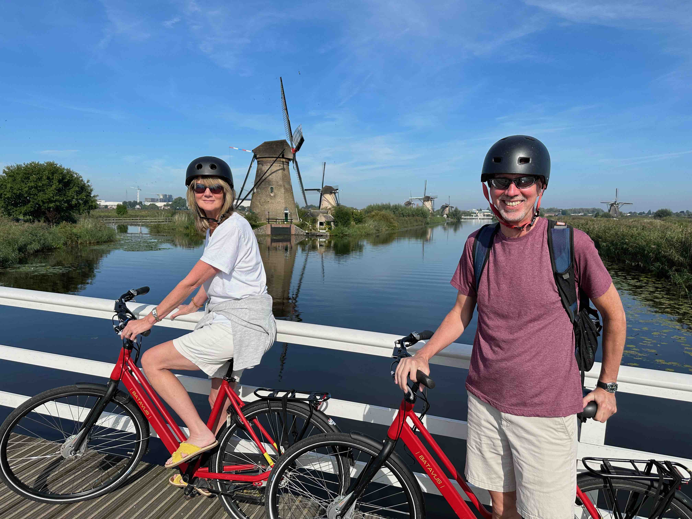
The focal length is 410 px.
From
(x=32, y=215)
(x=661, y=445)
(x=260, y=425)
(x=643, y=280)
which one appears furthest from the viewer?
(x=32, y=215)

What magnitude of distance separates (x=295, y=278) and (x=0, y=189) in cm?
2459

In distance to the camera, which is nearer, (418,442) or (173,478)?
(418,442)

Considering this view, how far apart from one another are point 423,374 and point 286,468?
2.71 feet

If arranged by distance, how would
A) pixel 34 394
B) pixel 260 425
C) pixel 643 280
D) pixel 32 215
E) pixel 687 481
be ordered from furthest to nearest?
pixel 32 215
pixel 643 280
pixel 34 394
pixel 260 425
pixel 687 481

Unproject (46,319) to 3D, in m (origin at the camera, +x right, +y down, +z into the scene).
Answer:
(-8.13, 1.64, 11.11)

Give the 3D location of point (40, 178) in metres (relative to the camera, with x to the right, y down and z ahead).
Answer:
(-22.34, -5.91, 29.94)

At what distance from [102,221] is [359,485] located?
140 ft

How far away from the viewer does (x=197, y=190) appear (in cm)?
211

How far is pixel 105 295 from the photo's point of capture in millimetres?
13703

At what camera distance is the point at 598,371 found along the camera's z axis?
1.66 meters

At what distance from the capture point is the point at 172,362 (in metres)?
1.93

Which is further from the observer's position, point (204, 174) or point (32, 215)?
point (32, 215)

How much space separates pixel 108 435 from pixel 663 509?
2717 millimetres

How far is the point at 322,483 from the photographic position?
6.47 feet

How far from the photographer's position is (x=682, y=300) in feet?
43.9

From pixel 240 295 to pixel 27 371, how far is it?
8.32 meters

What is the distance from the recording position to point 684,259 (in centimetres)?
1521

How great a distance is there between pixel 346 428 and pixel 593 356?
551 cm

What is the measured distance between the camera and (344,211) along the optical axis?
51.4 meters

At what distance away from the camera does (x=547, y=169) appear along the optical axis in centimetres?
151

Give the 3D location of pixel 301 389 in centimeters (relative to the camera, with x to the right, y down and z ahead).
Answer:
(-80, 234, 739)

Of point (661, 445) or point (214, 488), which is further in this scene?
point (661, 445)
